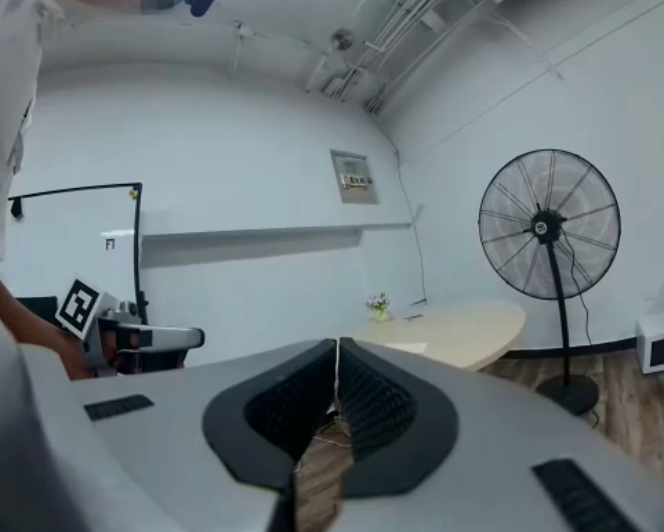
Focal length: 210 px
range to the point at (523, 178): 82.9 cm
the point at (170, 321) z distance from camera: 113.2 cm
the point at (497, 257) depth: 109.1 cm
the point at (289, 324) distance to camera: 151.5 cm
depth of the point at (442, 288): 214.5 cm
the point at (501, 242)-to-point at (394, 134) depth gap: 126.3 cm
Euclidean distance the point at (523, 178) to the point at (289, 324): 177.1 cm
